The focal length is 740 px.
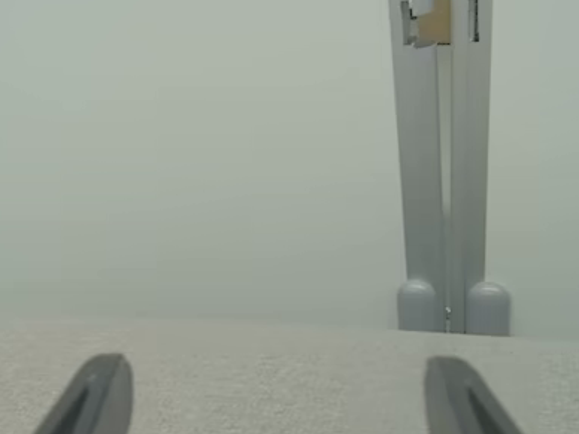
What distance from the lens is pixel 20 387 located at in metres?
0.43

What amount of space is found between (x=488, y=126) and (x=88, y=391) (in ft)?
1.98

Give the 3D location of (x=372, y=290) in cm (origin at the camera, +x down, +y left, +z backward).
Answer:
(7.6, -8.5, -76.1)

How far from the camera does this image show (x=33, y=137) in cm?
80.4

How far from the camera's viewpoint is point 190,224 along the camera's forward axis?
0.79m

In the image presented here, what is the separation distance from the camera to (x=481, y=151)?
0.67m

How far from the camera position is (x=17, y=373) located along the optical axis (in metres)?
0.45

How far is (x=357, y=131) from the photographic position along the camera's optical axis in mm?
692

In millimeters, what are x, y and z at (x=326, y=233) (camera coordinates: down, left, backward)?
(18, -36, -748)

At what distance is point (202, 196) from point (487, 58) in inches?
12.11

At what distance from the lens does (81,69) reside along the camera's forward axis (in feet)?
2.45

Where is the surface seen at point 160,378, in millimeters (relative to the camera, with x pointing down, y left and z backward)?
(95, 76, -425)

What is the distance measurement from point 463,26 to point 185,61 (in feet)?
0.83

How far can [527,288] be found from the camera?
713mm

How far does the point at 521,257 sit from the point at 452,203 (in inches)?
3.26

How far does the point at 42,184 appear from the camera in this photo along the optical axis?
0.83 m
